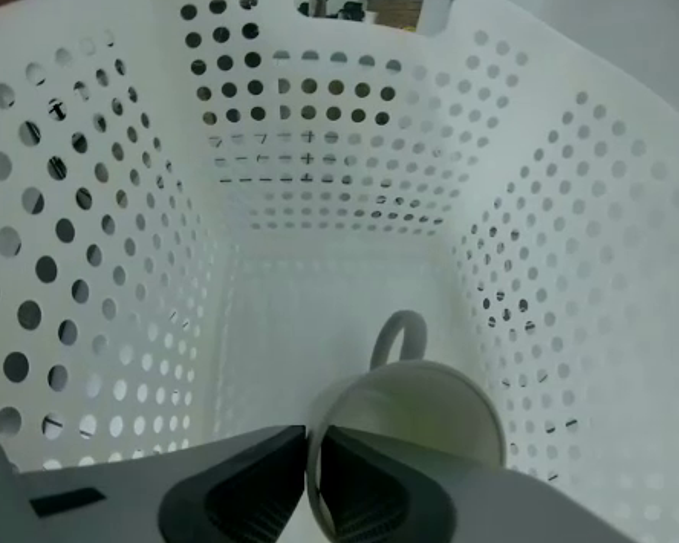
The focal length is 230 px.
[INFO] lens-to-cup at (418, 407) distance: 117 mm.
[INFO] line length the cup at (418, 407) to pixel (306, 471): 72 mm.
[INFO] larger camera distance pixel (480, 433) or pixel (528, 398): Pixel (528, 398).
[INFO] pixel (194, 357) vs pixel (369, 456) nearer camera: Pixel (369, 456).
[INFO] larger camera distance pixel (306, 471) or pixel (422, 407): Pixel (422, 407).
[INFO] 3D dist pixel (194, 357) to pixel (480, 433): 226 mm.
